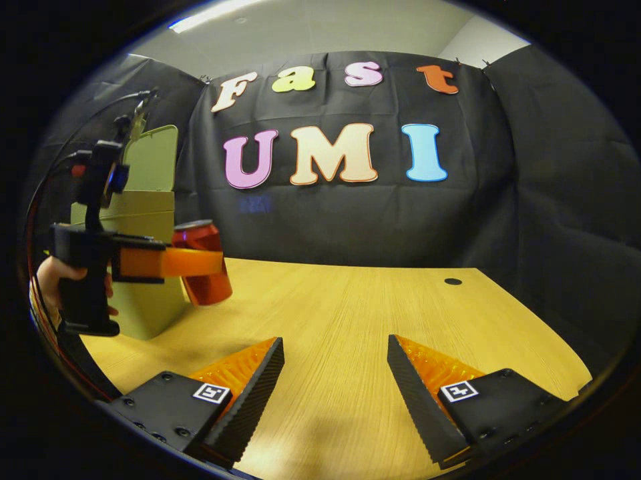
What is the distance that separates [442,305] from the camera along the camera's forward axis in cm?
41.7

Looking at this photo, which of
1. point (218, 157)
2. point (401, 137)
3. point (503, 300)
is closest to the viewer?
point (503, 300)

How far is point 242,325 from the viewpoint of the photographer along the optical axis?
36.7 cm

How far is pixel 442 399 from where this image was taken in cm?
5.6

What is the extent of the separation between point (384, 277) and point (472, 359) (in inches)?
16.56

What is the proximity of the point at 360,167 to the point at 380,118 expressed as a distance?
10.86 inches

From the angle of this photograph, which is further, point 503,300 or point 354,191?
point 354,191

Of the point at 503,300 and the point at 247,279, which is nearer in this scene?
the point at 503,300

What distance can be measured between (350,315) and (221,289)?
25.9 centimetres

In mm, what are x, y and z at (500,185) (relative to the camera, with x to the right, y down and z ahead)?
(705, -278, 633)

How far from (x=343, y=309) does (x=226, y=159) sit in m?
0.992

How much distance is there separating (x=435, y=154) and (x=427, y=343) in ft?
2.484

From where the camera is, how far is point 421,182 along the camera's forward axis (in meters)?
0.735

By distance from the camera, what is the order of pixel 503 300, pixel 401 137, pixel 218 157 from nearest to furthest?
pixel 503 300 → pixel 401 137 → pixel 218 157

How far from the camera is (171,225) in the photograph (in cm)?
37.0

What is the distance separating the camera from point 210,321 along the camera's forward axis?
378mm

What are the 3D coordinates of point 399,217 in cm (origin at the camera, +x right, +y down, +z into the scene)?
(29.1, -10.3, 77.4)

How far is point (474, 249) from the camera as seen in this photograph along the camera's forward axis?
0.702 m

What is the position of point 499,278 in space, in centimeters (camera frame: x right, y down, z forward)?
(74.2, 15.8, 67.8)

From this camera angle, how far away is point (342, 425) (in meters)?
0.145

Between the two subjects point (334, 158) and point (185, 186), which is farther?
point (185, 186)

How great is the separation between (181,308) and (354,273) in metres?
0.520

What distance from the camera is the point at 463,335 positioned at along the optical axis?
0.291 metres
